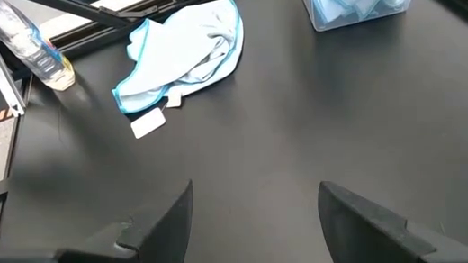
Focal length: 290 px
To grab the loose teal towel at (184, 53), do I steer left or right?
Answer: Going by the photo, left.
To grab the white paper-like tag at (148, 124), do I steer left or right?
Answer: Going by the photo, left.
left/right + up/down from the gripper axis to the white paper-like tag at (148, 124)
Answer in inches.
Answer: Move 5.3 in to the left and 3.0 in down.
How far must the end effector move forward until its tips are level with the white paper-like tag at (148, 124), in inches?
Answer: It's 12.8 in.
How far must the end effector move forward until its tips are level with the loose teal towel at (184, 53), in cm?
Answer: 38.2 cm.
